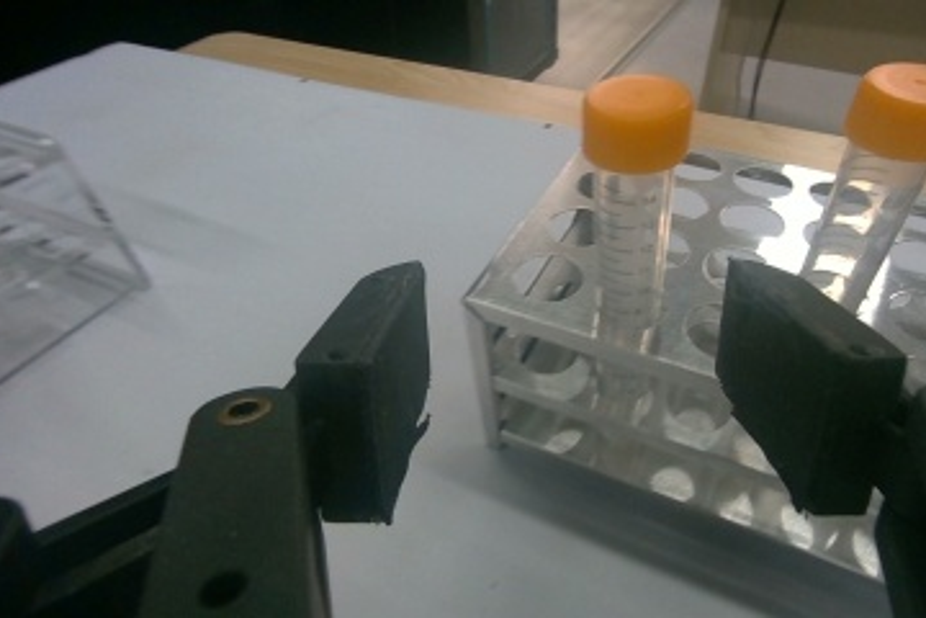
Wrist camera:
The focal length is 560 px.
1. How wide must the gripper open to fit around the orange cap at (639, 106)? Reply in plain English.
The true width of the orange cap at (639, 106) is 0.02 m.
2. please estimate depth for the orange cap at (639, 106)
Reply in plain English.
Along the camera's viewing axis, the orange cap at (639, 106) is 0.10 m out.
